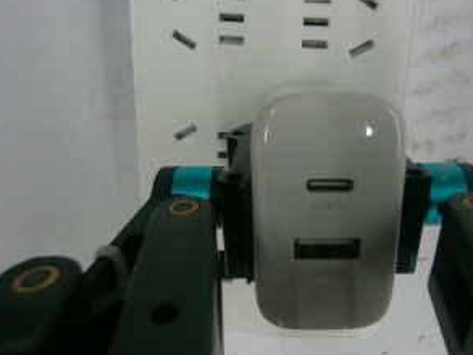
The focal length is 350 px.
<question>Confirm or deny: the white UGREEN charger @ (328, 134) is wider than 5.2 cm.</question>
<answer>no</answer>
<question>Range to the white UGREEN charger @ (328, 134), in cm? Answer in a sentence.</question>
<answer>I'd estimate 6 cm.</answer>
